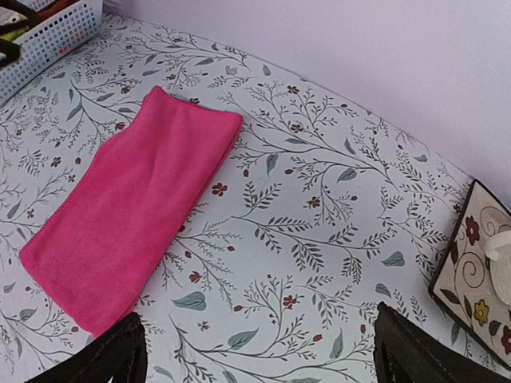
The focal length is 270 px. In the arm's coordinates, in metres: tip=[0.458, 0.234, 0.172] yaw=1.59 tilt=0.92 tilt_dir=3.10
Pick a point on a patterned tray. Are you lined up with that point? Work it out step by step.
Patterned tray: at (471, 263)
Going straight down, the gripper lands at: (246, 322)
Gap right in the picture ≈ 0.290 m
Gap up in the picture ≈ 0.036 m
Picture right, in the arm's axes = (cos(yaw), sin(yaw)) = (cos(1.59), sin(1.59)) = (-0.019, 1.000)
Picture up, in the arm's axes = (-sin(yaw), cos(yaw)) = (-1.000, -0.019)
Move = gap right · picture right + gap up · picture up = 0.290 · (-0.019, 1.000) + 0.036 · (-1.000, -0.019) = (-0.042, 0.289) m
Target = tip + move = (0.458, 0.234) + (-0.042, 0.289) = (0.416, 0.523) m
Length of the move = √((-0.042)² + 0.289²) = 0.292 m
Lined up (within 0.02 m)? 0.292 ≥ 0.02, so no
